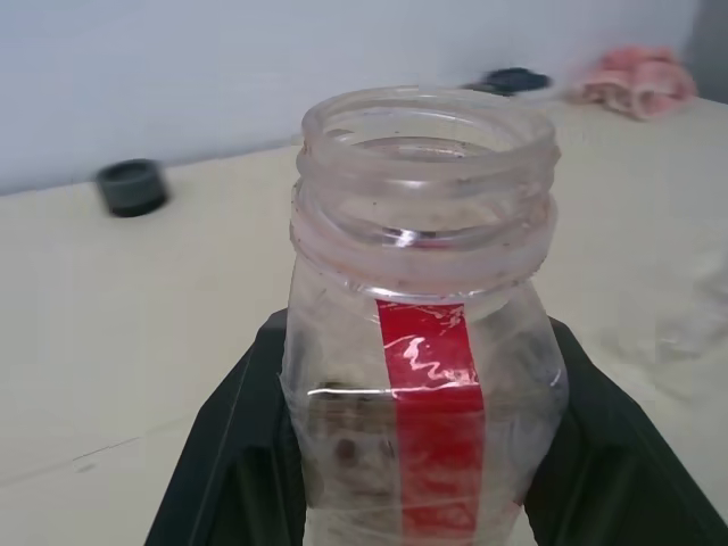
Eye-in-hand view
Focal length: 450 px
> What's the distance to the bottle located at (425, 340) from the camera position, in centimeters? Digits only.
6.1
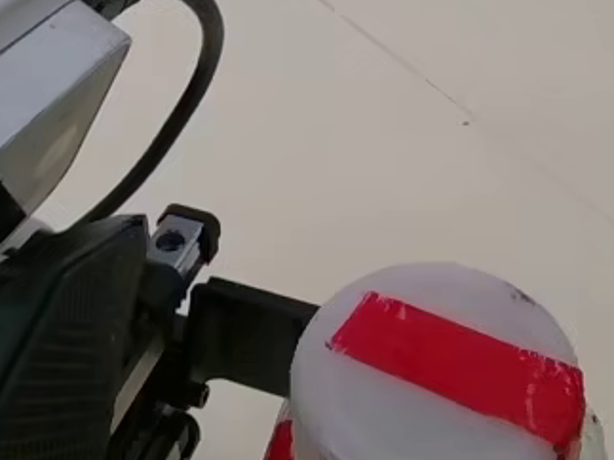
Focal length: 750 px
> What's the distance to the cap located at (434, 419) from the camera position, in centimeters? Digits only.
8.8
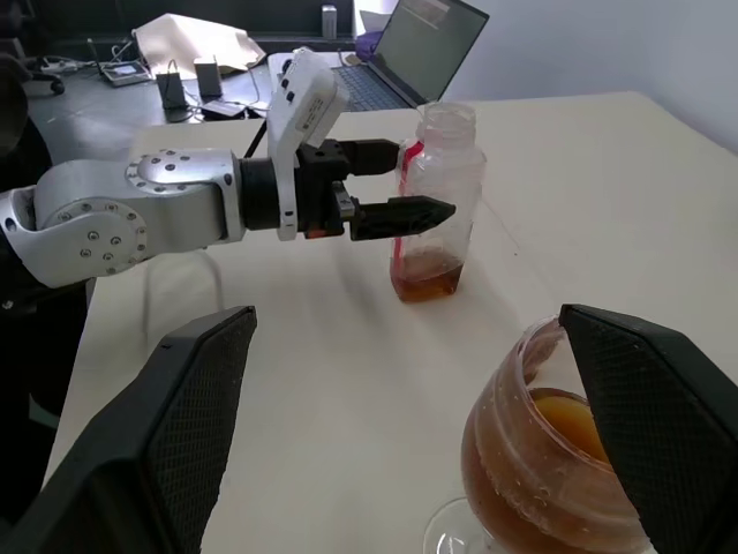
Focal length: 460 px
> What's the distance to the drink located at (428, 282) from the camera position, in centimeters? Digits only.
36.8
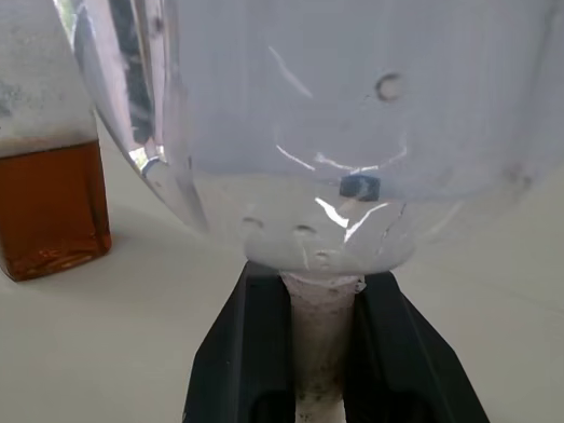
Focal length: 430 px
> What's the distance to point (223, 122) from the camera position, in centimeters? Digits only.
7.1
